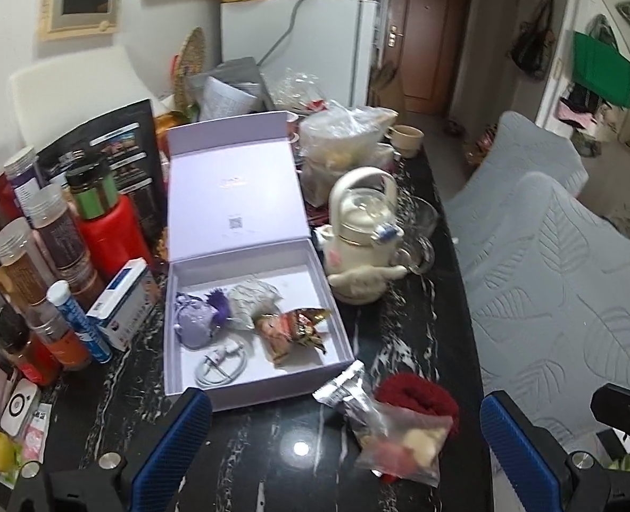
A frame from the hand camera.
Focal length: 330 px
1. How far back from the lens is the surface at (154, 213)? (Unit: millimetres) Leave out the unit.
544
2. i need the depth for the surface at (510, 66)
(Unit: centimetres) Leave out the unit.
200.5
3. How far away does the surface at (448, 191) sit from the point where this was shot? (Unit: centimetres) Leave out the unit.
216.3
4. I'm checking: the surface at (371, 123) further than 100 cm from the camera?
No
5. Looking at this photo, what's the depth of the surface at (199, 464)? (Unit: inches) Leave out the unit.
11.9
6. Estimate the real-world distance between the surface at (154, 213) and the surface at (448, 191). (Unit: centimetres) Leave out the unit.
207.2
